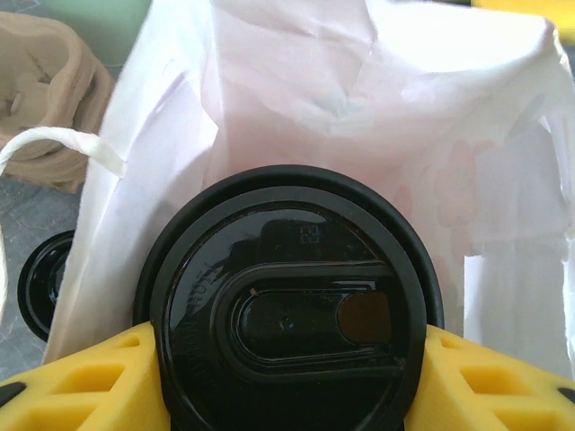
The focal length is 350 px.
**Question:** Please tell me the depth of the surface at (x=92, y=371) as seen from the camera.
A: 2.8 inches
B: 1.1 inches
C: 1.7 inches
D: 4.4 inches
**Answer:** A

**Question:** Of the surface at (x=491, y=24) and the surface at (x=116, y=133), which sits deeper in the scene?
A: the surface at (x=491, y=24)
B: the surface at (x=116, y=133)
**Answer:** A

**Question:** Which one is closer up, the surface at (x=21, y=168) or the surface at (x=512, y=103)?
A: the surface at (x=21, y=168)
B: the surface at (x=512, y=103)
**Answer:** B

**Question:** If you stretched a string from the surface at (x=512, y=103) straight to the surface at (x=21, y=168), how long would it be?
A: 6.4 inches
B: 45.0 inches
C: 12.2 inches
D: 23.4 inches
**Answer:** C

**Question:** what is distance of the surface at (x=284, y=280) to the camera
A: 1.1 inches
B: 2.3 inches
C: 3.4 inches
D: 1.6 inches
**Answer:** C

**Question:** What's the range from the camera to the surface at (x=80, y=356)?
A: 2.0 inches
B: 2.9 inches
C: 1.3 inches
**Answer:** B

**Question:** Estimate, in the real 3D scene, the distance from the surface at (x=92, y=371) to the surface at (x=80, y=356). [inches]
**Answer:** 0.2 inches

